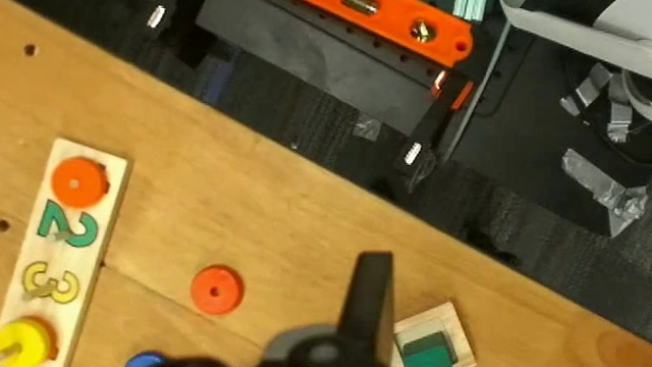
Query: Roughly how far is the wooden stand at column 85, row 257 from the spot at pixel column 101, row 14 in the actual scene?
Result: About 967 mm apart.
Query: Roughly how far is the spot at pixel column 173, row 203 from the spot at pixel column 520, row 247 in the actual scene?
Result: About 975 mm apart.
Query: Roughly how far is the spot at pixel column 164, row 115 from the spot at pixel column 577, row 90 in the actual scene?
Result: About 331 mm apart.
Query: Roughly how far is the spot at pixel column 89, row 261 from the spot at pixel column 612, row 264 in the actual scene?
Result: About 1099 mm apart.
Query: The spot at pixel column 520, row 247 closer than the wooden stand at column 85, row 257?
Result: Nope.
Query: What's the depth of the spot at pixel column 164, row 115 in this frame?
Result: Roughly 581 mm.
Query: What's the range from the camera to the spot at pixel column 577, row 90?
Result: 610 mm or so.
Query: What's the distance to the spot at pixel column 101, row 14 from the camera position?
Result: It's 1453 mm away.
